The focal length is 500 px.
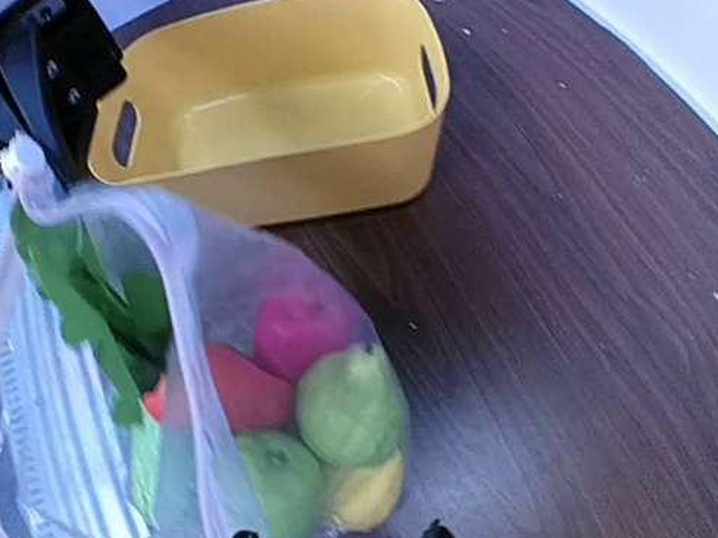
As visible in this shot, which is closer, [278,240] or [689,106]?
[278,240]

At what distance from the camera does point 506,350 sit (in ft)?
1.280

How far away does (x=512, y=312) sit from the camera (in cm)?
40.4

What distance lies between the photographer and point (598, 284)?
1.330 feet

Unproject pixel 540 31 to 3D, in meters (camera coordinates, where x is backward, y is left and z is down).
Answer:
(-0.551, -0.230, -0.298)

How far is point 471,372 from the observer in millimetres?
385

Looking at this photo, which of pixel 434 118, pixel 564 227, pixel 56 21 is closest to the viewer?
pixel 56 21

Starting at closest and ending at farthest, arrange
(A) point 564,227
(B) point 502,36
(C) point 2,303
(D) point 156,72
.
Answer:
1. (C) point 2,303
2. (A) point 564,227
3. (D) point 156,72
4. (B) point 502,36

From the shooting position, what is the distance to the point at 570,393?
36.8cm

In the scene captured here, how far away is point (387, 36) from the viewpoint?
0.476 m

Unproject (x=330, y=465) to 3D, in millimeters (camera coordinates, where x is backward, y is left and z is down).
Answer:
(-268, 16, 111)

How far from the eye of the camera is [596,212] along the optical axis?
0.435m

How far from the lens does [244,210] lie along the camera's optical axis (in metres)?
0.423

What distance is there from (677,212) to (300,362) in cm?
39.1

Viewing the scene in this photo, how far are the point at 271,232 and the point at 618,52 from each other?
0.477 metres

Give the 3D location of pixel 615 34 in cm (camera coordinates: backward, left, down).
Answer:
(-54.4, -33.7, -30.6)

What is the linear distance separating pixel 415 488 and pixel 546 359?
0.147 meters

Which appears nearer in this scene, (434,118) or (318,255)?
(434,118)

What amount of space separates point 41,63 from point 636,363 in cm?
44.7

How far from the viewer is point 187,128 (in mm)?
531

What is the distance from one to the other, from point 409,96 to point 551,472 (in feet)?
1.262

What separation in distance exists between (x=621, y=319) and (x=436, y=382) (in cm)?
17.2

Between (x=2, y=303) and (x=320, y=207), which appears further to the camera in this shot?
(x=320, y=207)
